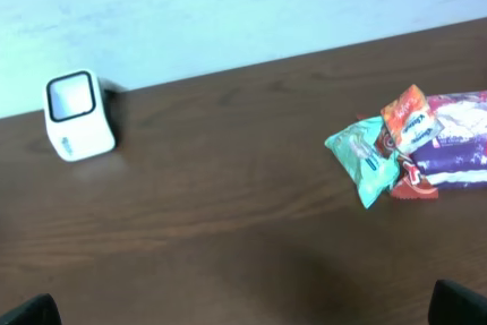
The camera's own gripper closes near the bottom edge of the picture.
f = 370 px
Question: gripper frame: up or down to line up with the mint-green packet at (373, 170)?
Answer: The gripper should go down.

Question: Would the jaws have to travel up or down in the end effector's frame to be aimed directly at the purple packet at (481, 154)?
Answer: Move down.

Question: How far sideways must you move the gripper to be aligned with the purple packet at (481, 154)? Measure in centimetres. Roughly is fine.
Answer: Around 27 cm to the right.

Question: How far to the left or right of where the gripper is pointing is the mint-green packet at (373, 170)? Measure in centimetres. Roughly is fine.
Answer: Best guess: 16 cm to the right.

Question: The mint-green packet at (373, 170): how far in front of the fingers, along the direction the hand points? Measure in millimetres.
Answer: 331 mm more.

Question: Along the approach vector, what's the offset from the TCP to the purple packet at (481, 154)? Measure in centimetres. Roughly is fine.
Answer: Still 31 cm.

